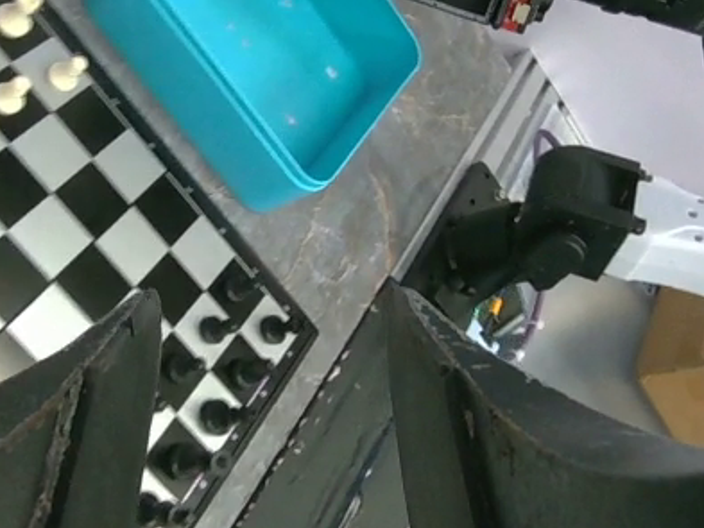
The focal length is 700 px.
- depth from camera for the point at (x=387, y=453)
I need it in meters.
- Approximately 0.49 m.
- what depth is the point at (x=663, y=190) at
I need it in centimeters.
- Approximately 49 cm.
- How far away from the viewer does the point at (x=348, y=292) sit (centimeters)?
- Approximately 50 cm.
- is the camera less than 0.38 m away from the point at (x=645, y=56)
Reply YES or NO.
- NO.
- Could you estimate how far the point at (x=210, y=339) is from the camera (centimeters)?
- Approximately 39 cm.
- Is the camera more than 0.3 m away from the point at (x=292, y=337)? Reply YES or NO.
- YES.
